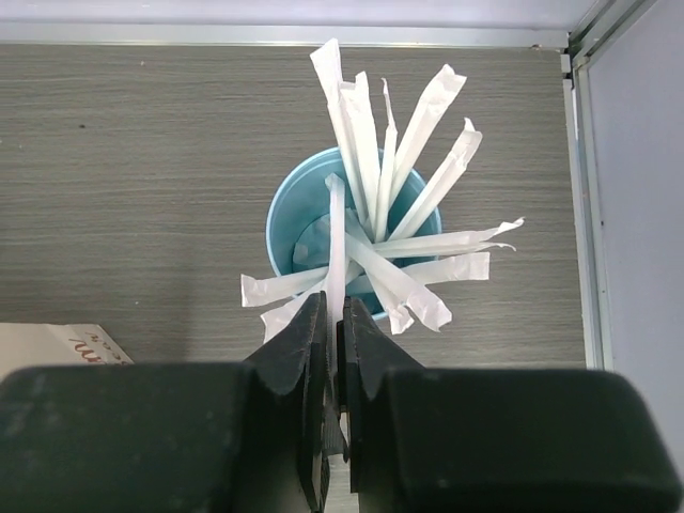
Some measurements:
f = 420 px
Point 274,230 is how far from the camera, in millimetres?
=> 257 millimetres
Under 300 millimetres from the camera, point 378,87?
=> No
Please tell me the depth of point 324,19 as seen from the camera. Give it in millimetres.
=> 444 millimetres
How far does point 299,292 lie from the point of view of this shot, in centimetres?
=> 23 centimetres
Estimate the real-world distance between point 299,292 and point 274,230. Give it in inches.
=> 2 inches
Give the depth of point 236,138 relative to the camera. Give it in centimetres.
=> 42 centimetres
